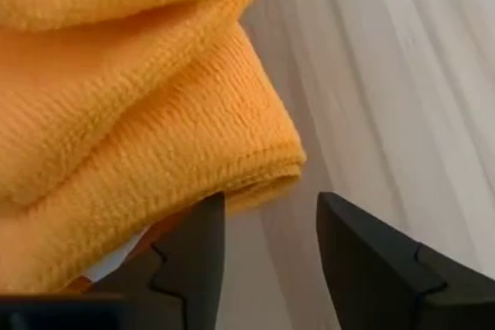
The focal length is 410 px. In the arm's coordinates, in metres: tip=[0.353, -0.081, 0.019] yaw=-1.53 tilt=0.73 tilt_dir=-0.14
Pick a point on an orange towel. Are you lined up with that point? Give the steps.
Orange towel: at (52, 71)
Going straight down, the gripper lands at: (258, 222)
Gap right in the image ≈ -0.058 m
Gap up in the image ≈ 0.027 m
Image right, in the arm's axes = (cos(yaw), sin(yaw)) = (cos(-1.53), sin(-1.53)) = (0.041, -0.999)
Image up, in the arm's axes = (-sin(yaw), cos(yaw)) = (0.999, 0.041)
Move = gap right × image right + gap up × image up = -0.058 × (0.041, -0.999) + 0.027 × (0.999, 0.041) = (0.025, 0.059) m
New position = tip + move = (0.353, -0.081) + (0.025, 0.059) = (0.378, -0.022) m
Length of the move = √(0.025² + 0.059²) = 0.064 m
Lined up (within 0.02 m)? 0.064 ≥ 0.02, so no
